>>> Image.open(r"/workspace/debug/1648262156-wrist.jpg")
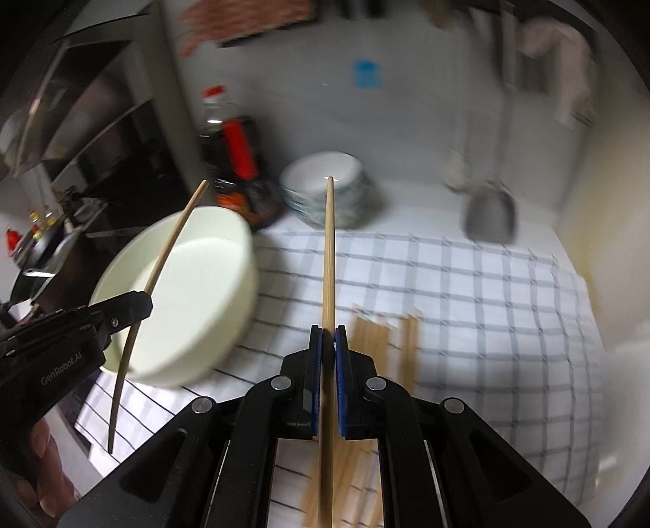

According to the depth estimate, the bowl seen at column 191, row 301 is 31 cm from the camera.
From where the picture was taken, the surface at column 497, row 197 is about 29 cm away.
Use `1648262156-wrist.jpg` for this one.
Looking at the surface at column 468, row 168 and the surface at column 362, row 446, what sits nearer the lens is the surface at column 362, row 446.
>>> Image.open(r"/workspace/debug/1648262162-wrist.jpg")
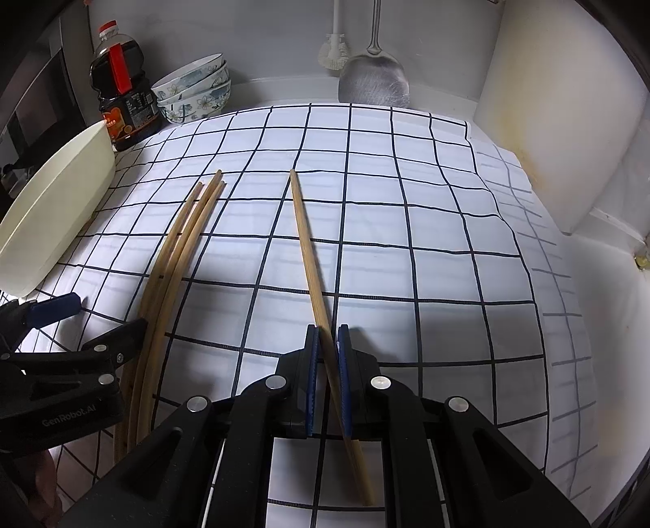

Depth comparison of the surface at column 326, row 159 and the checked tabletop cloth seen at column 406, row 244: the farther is the surface at column 326, row 159.
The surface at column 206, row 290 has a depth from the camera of 15 cm.
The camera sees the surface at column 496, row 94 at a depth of 24 cm.
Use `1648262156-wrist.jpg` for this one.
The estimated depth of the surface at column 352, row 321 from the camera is 29 cm.
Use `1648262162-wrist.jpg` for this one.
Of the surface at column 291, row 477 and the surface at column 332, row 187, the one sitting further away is the surface at column 332, row 187.
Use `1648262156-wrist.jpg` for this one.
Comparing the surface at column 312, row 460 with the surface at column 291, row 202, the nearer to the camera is the surface at column 312, row 460.
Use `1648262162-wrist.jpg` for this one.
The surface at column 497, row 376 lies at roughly 11 cm from the camera.
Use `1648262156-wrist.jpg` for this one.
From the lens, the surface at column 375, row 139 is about 36 cm away.
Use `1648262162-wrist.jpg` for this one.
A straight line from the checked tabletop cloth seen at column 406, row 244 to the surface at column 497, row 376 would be 11 cm long.
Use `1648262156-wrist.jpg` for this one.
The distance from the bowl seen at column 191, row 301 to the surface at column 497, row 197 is 46 cm.
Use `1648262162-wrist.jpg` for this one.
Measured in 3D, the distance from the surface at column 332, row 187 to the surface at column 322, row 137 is 9 cm.
